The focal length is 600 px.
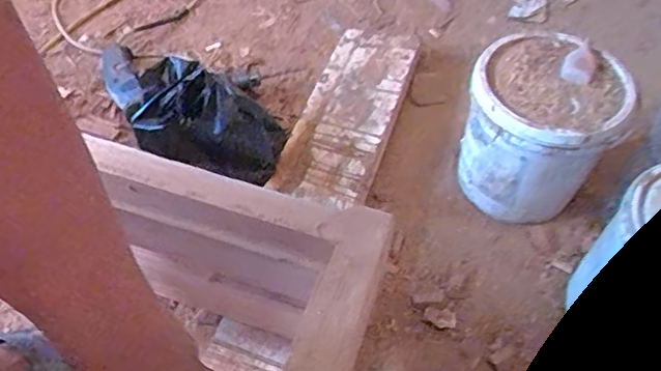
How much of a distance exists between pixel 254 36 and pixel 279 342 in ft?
2.15

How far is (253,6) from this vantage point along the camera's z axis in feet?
3.92

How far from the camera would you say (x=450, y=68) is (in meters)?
1.08

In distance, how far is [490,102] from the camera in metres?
0.73

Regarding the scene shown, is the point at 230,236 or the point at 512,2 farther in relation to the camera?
the point at 512,2

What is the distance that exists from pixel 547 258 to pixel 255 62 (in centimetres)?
58.1

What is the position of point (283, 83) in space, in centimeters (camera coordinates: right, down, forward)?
(-8.0, -17.4, 102.7)

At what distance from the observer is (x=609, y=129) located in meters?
0.69

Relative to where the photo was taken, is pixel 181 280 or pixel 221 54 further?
pixel 221 54

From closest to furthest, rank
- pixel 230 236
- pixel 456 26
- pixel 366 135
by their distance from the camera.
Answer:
pixel 230 236 → pixel 366 135 → pixel 456 26

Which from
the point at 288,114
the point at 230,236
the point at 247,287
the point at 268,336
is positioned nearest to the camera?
the point at 230,236

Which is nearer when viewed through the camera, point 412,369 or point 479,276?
point 412,369

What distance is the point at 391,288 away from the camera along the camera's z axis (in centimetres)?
78.6

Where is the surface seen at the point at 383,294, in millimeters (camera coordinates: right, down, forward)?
(69, 142, 782)

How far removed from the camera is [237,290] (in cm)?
62.0

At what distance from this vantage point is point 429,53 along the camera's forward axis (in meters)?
1.10

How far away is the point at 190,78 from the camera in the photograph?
0.75 m

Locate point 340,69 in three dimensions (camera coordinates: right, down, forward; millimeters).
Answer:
(16, -189, 988)

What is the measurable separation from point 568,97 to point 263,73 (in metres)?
0.51

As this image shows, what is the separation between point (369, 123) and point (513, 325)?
347 mm

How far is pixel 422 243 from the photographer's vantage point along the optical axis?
84.3 centimetres

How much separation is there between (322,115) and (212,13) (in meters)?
0.45

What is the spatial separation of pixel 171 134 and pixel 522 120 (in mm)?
441
